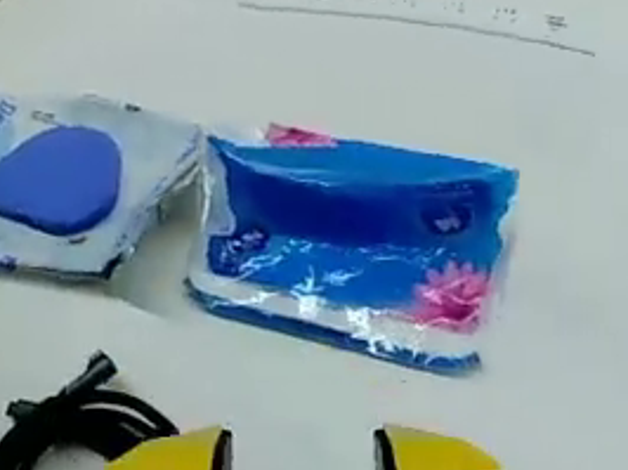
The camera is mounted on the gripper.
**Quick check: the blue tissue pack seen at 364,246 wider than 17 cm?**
nope

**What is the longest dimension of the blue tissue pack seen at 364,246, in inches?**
4.8 in

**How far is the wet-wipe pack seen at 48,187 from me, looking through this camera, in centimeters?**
25.6 cm

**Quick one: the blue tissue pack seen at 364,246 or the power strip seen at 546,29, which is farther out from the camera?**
the power strip

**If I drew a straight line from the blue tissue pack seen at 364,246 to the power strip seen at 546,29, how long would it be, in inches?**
9.7 in

